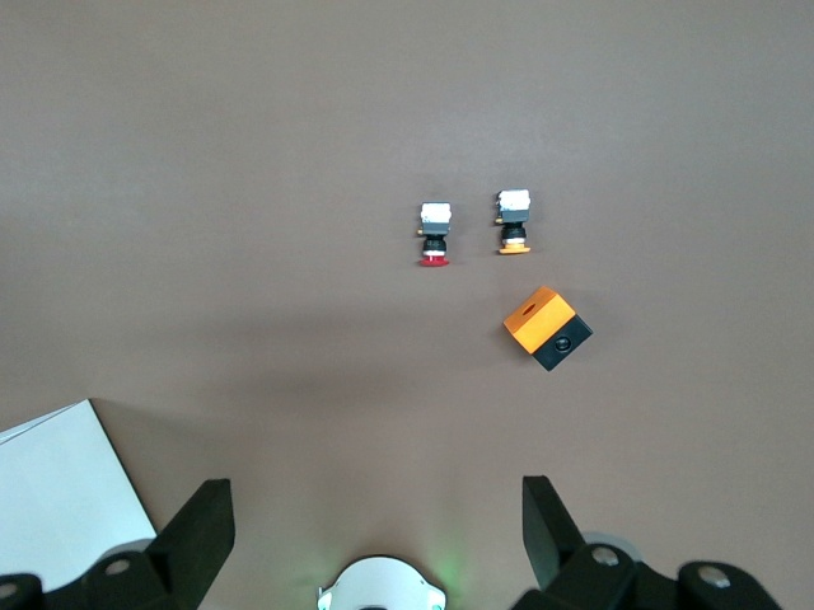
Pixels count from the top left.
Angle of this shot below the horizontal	80°
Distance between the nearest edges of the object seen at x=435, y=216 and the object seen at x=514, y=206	57 millimetres
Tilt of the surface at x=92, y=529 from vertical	3°
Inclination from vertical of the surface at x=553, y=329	89°
